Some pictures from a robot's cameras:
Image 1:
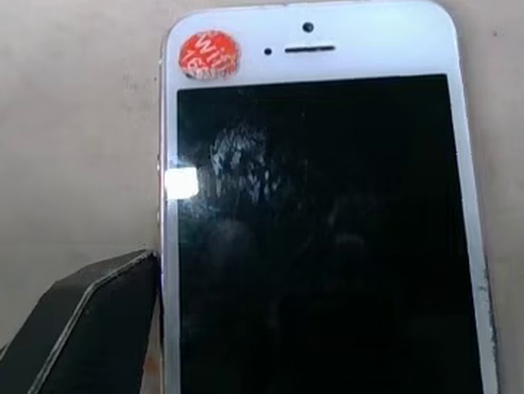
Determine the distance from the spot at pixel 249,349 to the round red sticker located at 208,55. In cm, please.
5.4 cm.
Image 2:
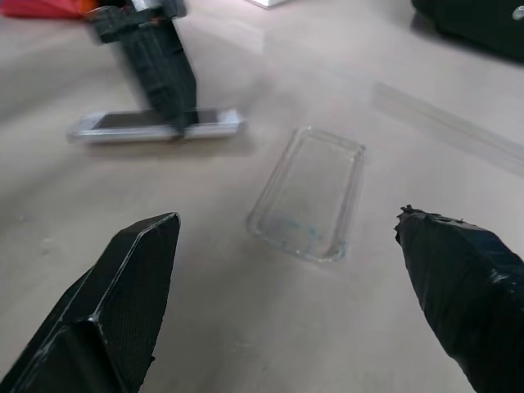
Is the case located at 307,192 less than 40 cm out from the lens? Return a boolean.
True
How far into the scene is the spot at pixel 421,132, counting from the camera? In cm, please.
29.2 cm.
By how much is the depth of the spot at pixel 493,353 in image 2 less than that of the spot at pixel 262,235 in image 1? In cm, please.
3.5 cm.
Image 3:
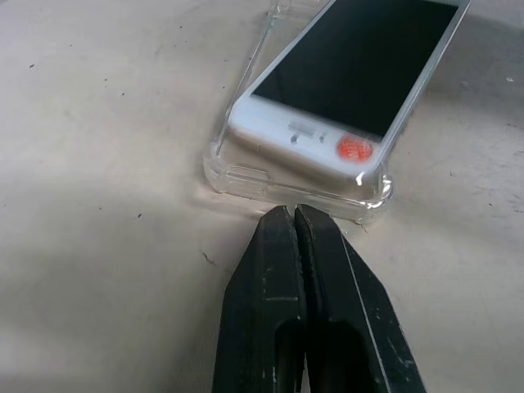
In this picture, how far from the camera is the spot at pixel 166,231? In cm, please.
9.9 cm.
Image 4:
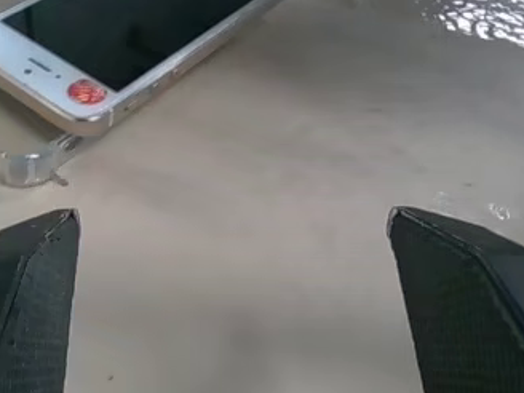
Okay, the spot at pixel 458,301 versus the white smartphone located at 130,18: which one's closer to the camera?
The spot at pixel 458,301.
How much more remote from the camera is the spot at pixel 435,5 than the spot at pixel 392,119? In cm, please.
6.0 cm.
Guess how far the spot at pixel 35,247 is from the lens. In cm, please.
7.7 cm.
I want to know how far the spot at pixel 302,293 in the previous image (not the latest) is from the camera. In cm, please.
6.1 cm.
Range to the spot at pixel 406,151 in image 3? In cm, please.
11.8 cm.
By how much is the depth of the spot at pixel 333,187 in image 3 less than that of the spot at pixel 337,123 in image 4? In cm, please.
10.5 cm.
